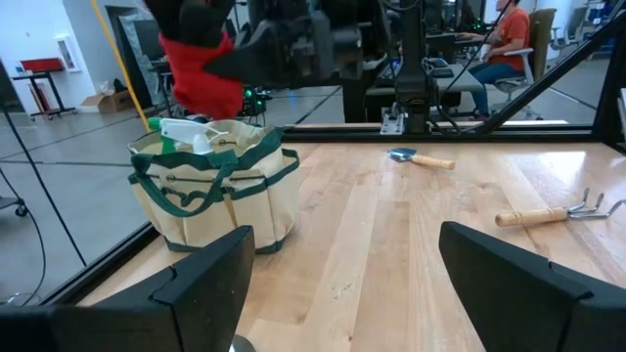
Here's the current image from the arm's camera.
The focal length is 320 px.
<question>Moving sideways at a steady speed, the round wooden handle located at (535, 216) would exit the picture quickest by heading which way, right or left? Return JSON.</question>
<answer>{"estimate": "right"}</answer>
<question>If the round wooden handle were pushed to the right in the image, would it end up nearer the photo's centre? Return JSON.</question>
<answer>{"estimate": "no"}</answer>
